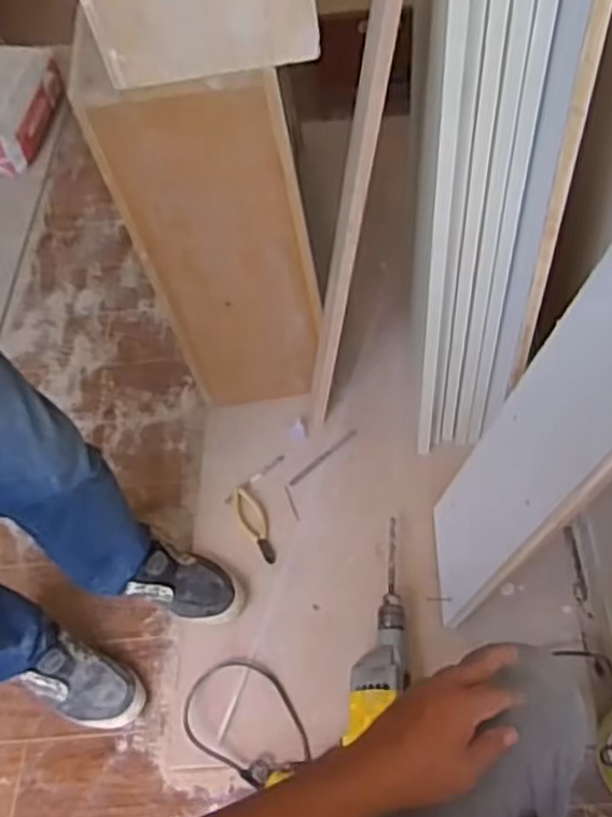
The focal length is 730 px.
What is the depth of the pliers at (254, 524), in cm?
124.2
